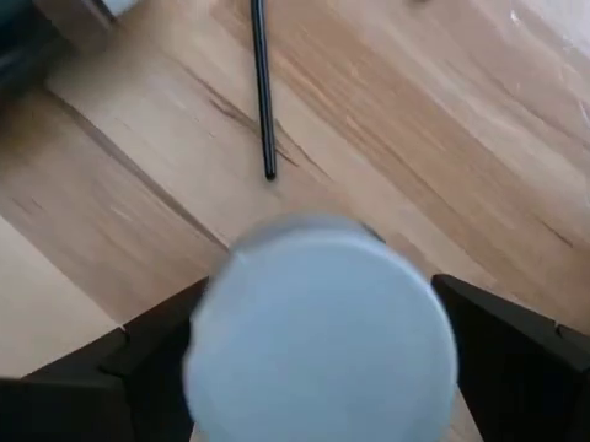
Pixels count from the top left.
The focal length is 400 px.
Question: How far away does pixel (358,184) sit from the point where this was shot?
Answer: approximately 14.6 cm

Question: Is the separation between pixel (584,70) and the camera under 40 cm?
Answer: yes

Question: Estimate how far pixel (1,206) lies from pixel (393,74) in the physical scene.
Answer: approximately 15.3 cm

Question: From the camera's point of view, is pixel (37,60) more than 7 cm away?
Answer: yes

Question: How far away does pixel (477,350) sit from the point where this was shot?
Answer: approximately 8.4 cm

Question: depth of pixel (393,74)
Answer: approximately 14.8 cm

